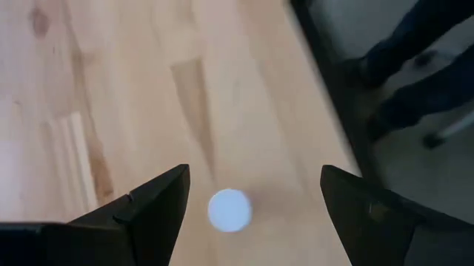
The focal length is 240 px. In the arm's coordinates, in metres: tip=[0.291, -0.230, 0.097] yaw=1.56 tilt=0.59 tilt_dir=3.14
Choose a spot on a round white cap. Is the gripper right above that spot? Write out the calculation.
Round white cap: at (228, 210)
Spot straight below the gripper: (250, 185)
Error right in the picture ≈ -0.017 m
Error up in the picture ≈ -0.018 m
Picture right, in the arm's axes = (cos(yaw), sin(yaw)) = (cos(1.56), sin(1.56)) = (0.011, 1.000)
Picture up, in the arm's axes = (-sin(yaw), cos(yaw)) = (-1.000, 0.011)
Move = error right × picture right + error up × picture up = -0.017 × (0.011, 1.000) + (-0.018) × (-1.000, 0.011) = (0.018, -0.017) m
New position = tip + move = (0.291, -0.230) + (0.018, -0.017) = (0.309, -0.247) m
Length of the move = √(0.018² + (-0.017)²) = 0.025 m
Lined up (within 0.02 m)? 0.025 ≥ 0.02, so no
